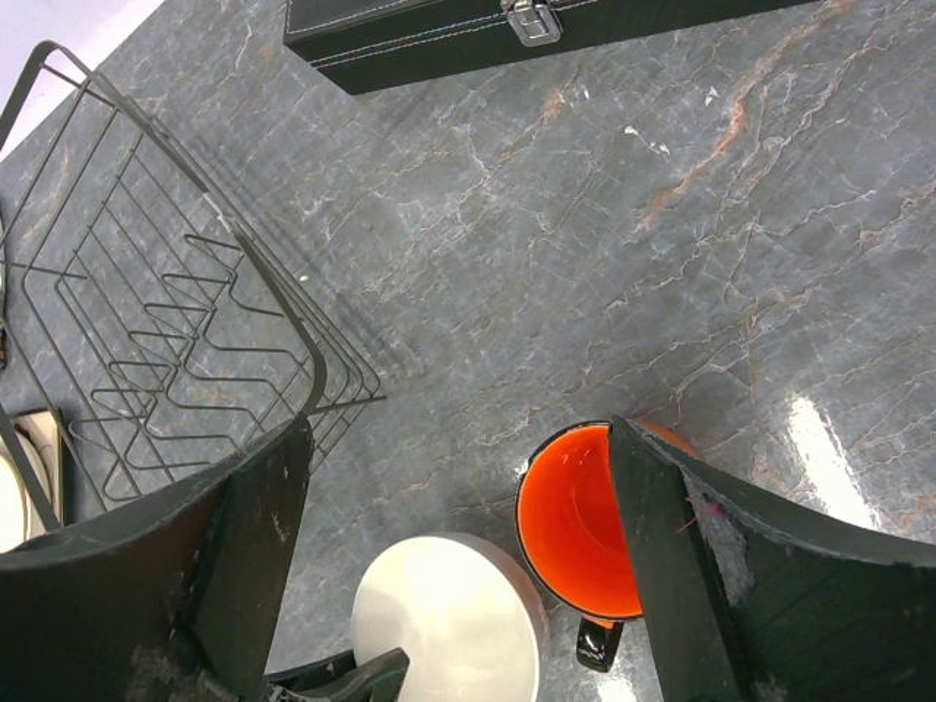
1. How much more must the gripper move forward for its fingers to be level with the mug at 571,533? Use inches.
1.8 inches.
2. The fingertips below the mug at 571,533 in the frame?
No.
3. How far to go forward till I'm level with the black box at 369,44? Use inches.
Close to 12.7 inches.
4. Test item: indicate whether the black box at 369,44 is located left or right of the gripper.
Going by the photo, left.
